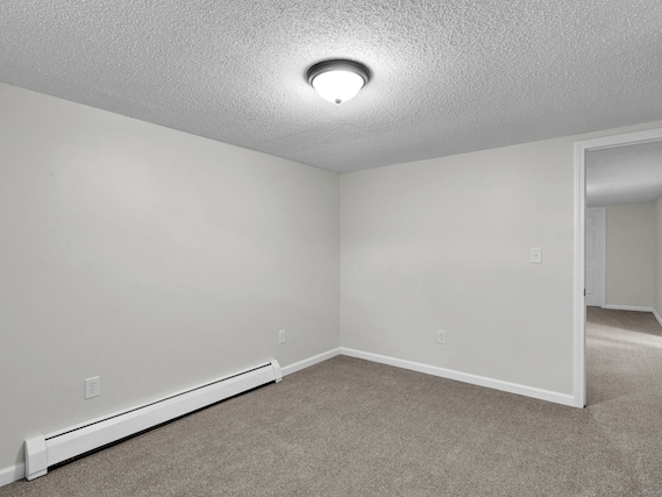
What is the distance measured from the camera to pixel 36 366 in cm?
221

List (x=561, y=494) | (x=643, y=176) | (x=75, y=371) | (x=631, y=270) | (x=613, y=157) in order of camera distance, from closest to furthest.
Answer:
(x=561, y=494) → (x=75, y=371) → (x=613, y=157) → (x=643, y=176) → (x=631, y=270)

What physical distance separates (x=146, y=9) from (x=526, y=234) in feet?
10.2

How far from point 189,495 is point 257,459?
0.44m

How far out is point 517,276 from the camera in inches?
129

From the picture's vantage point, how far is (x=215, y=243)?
3.18 meters

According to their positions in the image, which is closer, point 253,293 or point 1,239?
point 1,239

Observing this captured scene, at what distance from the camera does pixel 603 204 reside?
24.2ft

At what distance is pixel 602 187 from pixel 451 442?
16.2 ft

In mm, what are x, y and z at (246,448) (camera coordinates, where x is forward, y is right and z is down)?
(2364, -535, 1261)

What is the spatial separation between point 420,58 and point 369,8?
47cm

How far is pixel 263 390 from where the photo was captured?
3.34 metres

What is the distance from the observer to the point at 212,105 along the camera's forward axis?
7.87 ft

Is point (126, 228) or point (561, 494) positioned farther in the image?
point (126, 228)

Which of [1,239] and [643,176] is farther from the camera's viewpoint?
[643,176]

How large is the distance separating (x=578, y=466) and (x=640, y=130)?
7.61 ft

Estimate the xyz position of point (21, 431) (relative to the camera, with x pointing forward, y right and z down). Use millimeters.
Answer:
(2140, -1763, 1041)

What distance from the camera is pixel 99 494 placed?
76.4 inches

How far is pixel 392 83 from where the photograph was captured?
2.06 m

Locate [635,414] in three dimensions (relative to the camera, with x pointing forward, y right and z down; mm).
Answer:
(2776, 2259, 1233)

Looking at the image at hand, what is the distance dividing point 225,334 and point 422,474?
1908 millimetres

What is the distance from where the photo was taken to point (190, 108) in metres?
2.46

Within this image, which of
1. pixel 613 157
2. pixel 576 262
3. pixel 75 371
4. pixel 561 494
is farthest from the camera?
pixel 613 157
